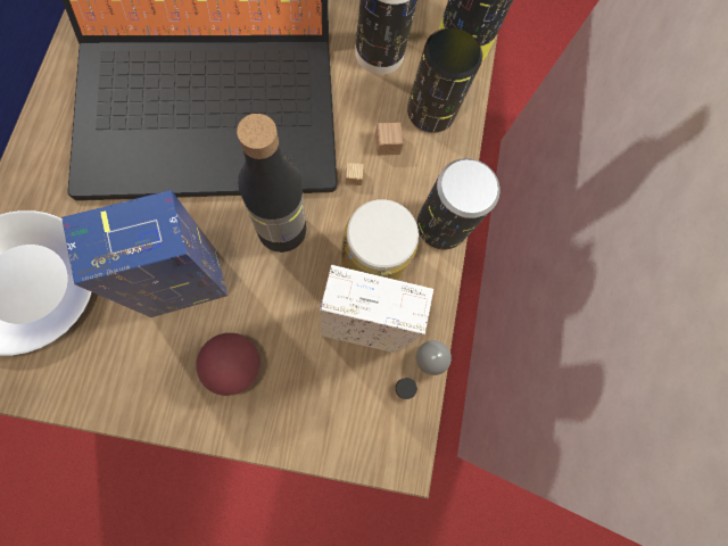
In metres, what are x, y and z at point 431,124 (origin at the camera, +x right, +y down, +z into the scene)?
(0.087, -0.190, 0.623)

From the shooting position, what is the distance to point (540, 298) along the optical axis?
1025 millimetres

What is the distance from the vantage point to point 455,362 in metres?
1.44

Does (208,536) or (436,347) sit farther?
(208,536)

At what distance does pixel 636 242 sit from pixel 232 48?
2.076ft

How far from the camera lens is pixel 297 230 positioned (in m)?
0.54

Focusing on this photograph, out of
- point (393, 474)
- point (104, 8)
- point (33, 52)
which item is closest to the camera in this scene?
point (393, 474)

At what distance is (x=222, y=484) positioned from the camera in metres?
1.31

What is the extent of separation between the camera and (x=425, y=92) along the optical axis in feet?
1.88

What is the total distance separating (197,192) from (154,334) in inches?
6.90

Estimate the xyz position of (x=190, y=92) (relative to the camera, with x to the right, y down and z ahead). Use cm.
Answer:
(-22.1, -22.9, 61.9)

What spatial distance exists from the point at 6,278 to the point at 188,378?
9.36 inches

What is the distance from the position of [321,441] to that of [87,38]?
0.58 metres

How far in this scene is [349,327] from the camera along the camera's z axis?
448 mm

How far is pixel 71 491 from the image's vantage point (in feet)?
4.19

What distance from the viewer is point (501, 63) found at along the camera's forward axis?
1.70 m

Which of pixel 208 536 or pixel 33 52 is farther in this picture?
pixel 208 536
